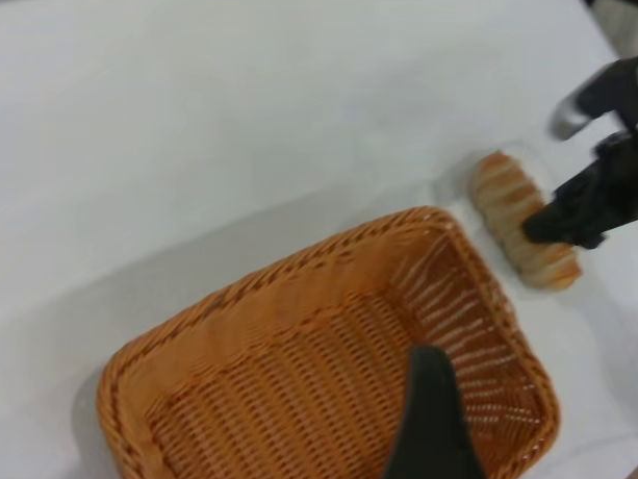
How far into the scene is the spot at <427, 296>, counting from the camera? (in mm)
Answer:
523 mm.
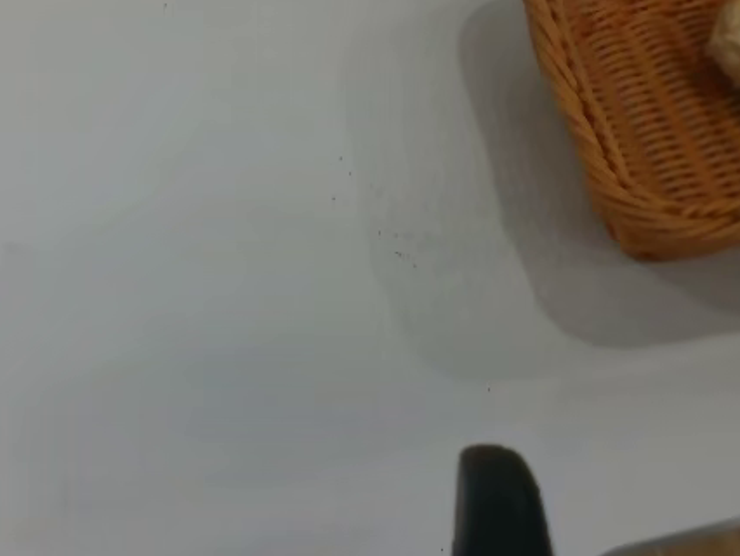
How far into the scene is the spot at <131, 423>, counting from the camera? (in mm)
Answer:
445 mm.
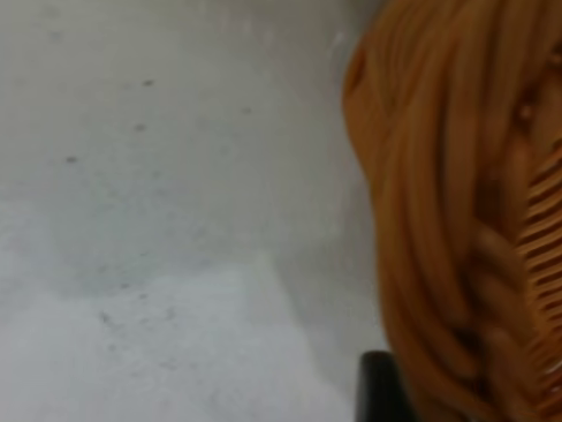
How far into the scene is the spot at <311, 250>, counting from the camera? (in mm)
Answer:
194 mm.
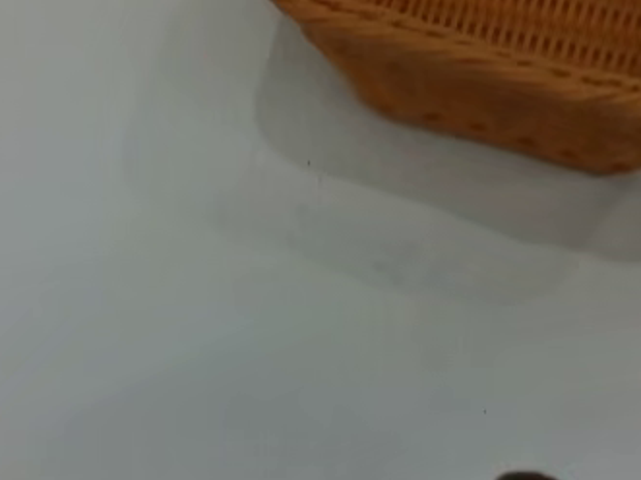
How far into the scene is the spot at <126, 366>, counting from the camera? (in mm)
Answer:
466 mm.
